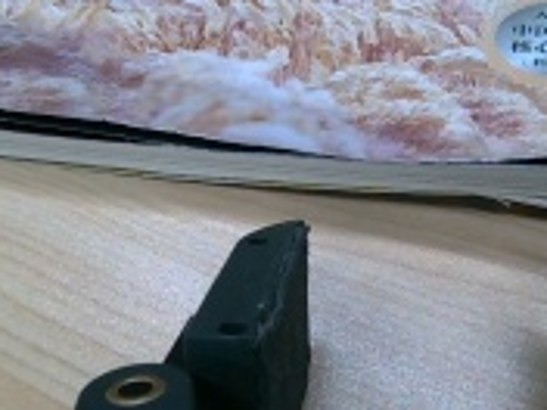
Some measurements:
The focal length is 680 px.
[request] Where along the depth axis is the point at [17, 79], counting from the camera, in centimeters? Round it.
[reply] 14 centimeters.
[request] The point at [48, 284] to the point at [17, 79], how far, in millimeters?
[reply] 45 millimeters.
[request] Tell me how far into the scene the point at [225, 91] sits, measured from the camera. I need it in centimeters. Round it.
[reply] 13 centimeters.
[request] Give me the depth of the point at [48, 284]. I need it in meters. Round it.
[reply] 0.12 meters.
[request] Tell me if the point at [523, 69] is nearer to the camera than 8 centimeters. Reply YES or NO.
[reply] NO.
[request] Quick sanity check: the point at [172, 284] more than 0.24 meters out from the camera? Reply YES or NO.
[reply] NO.
